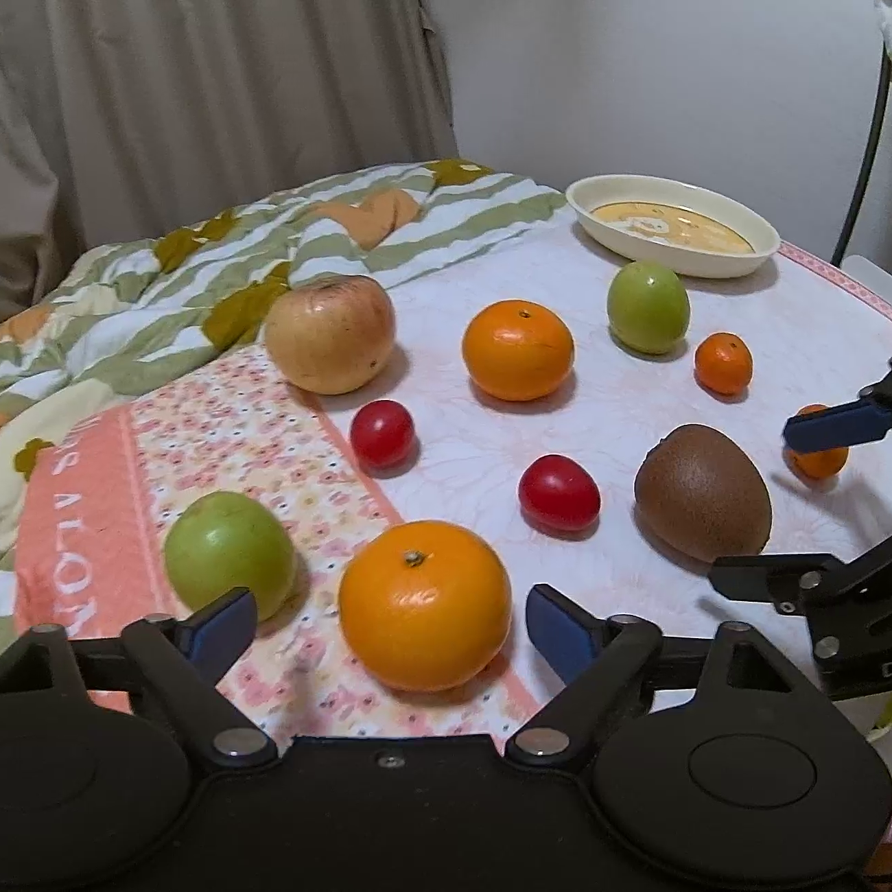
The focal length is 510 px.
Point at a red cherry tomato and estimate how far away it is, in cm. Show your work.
Pixel: (382, 429)
Edge pixels: (371, 402), (393, 466)
Apparent span = √((393 - 371)² + (466 - 402)²) = 68 px
Real span ≈ 3.1 cm
Depth = focal length × real span / apparent span = 510 × 3.1 / 68 = 23.2 cm
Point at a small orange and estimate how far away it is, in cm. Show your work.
Pixel: (424, 599)
Edge pixels: (357, 656), (495, 554)
Apparent span = √((495 - 357)² + (656 - 554)²) = 172 px
Real span ≈ 5.4 cm
Depth = focal length × real span / apparent span = 510 × 5.4 / 172 = 16.0 cm
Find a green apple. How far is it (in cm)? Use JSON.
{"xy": [226, 540], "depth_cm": 17.7}
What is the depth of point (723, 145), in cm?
63.9
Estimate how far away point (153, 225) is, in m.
1.17
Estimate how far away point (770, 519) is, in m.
0.17
